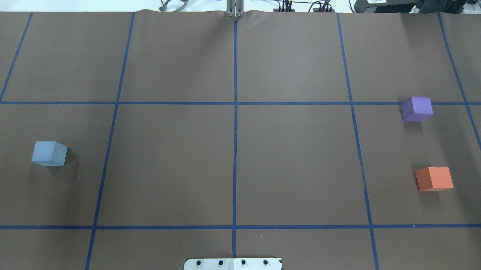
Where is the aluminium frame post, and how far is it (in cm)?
(235, 8), 98.6 cm
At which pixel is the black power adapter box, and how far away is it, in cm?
(361, 6), 114.1 cm
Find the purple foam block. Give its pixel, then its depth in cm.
(413, 109), 83.9 cm
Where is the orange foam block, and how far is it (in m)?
(428, 179), 0.764 m
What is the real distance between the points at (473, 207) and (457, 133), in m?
0.239
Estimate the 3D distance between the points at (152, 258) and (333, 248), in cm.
50.6
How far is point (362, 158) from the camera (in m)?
0.835
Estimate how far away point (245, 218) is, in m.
0.765
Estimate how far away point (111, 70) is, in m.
0.940
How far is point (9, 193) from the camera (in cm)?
77.5
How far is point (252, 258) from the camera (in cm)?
71.5
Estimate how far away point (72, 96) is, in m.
0.897
